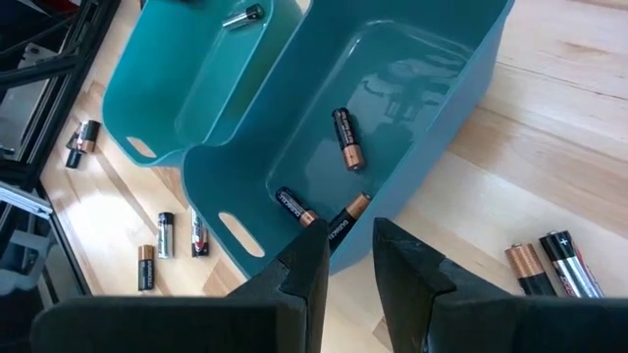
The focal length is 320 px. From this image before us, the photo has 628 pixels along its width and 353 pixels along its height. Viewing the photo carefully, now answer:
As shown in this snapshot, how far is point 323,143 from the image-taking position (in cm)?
26.0

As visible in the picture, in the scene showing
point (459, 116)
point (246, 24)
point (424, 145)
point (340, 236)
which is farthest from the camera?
point (246, 24)

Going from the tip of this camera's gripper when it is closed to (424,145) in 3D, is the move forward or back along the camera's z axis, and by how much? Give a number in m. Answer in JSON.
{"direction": "forward", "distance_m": 0.044}

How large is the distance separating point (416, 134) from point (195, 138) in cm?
24.1

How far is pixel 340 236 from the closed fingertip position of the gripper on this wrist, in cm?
11.8

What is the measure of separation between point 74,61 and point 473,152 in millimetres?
639

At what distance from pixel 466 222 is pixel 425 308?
0.494 feet

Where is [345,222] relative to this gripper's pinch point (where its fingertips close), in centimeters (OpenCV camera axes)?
(1.0, 1.1, 11.3)

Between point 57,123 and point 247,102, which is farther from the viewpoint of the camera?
point 57,123

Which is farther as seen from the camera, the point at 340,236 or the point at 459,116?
the point at 340,236

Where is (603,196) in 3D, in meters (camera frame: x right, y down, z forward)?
(0.151, 0.009, 0.166)

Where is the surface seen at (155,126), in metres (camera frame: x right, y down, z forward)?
(-0.176, -0.058, 0.348)

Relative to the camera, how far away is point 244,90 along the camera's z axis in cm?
25.9

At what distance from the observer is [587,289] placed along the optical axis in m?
0.155

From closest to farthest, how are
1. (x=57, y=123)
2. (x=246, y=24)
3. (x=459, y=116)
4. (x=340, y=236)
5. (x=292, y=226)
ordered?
1. (x=459, y=116)
2. (x=340, y=236)
3. (x=292, y=226)
4. (x=246, y=24)
5. (x=57, y=123)

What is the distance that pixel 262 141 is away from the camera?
26.4cm

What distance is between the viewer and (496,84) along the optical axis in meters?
0.203

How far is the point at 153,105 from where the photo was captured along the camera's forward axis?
348 mm

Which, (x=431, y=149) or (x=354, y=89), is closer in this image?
(x=431, y=149)

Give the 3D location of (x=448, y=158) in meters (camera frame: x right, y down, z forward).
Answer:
(0.088, -0.014, 0.210)

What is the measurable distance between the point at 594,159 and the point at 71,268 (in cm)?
59.0

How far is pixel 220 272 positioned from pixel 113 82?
0.217 m

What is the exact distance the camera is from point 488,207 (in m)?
0.193

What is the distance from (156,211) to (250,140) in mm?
188

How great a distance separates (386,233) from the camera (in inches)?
3.55

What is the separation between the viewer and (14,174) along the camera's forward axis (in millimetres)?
554

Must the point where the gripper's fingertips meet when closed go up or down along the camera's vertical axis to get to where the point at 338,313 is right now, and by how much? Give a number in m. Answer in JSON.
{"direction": "down", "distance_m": 0.079}
